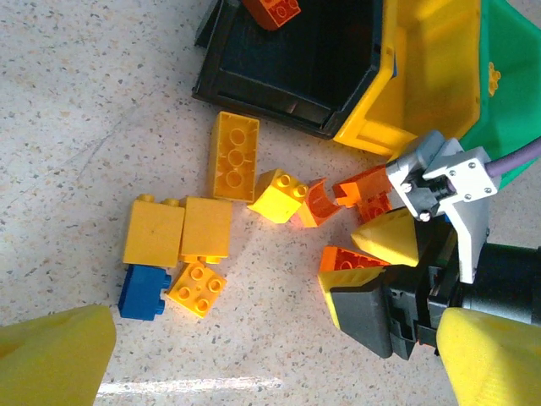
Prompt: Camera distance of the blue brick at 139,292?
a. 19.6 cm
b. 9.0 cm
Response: a. 19.6 cm

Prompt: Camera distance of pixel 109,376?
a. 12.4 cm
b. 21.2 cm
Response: b. 21.2 cm

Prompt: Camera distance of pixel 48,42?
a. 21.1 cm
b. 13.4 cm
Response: a. 21.1 cm

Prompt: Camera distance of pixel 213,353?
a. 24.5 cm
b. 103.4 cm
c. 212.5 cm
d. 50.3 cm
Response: a. 24.5 cm

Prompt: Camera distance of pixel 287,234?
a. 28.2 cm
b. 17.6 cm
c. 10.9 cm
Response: a. 28.2 cm

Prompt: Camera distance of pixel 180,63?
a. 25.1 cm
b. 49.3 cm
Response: a. 25.1 cm

